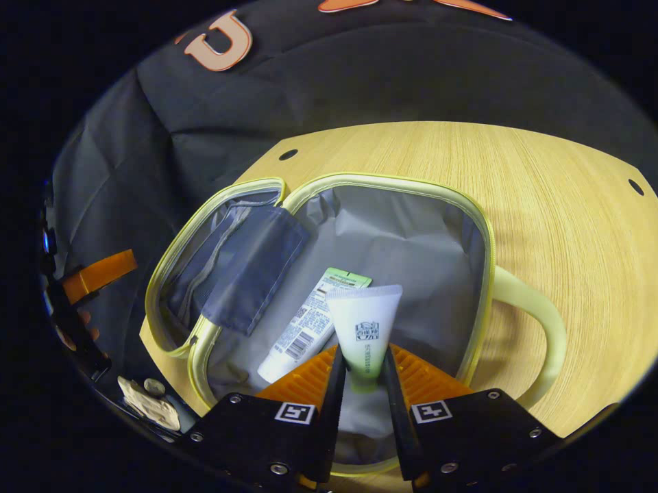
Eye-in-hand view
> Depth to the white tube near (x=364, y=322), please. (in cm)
9.9
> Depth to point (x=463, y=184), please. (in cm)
25.1
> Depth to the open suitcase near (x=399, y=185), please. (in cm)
20.2
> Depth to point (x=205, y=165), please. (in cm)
62.0
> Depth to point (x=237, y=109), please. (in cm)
44.8
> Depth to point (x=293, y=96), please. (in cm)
40.6
